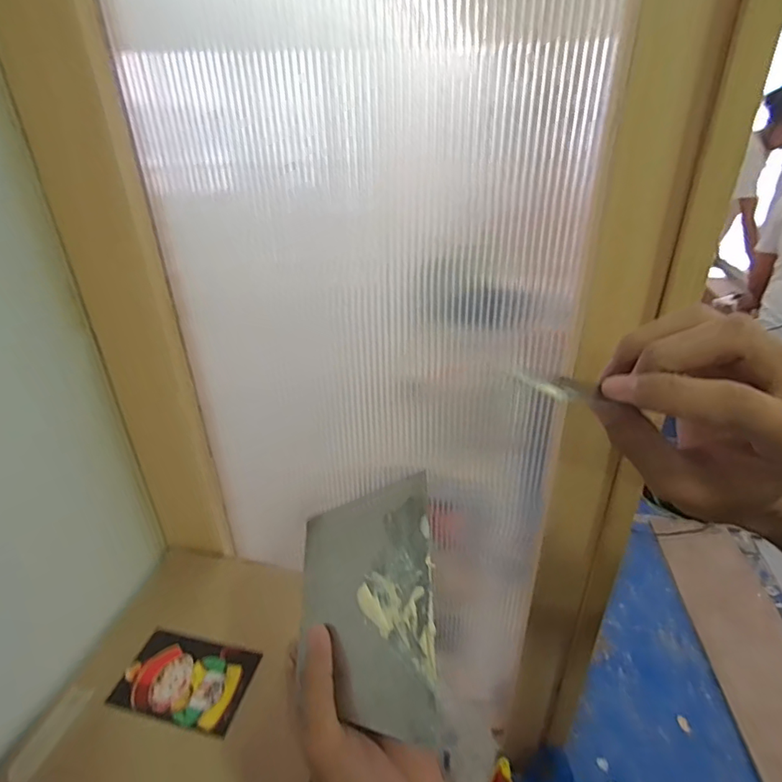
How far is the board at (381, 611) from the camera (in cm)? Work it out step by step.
Edges: (417, 472), (435, 750)
Real size ~ 17.4 cm
Size in the image = sqrt((435 - 417)**2 + (750 - 472)**2) = 279 px
Focal length ~ 490 px
Depth = focal length * real size / size in the image = 490 * 17.4 / 279 = 30.6 cm
